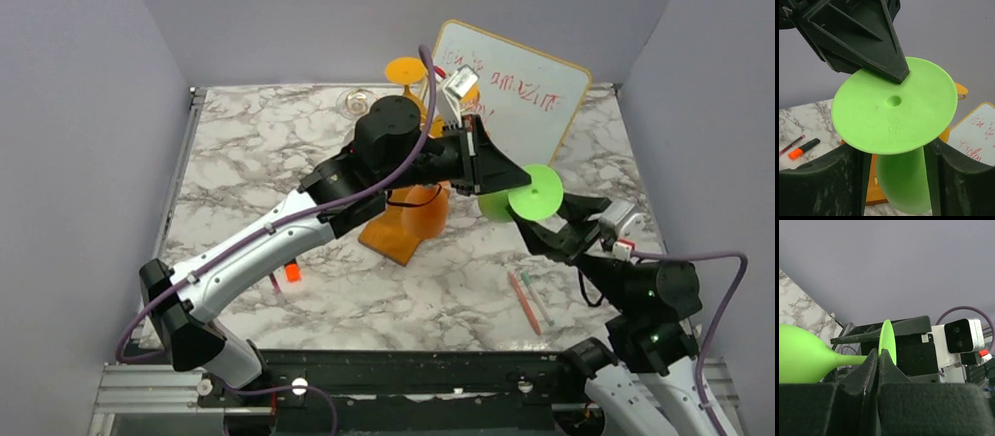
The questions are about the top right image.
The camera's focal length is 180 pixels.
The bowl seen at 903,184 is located 0.046 meters from the end effector's fingertips.
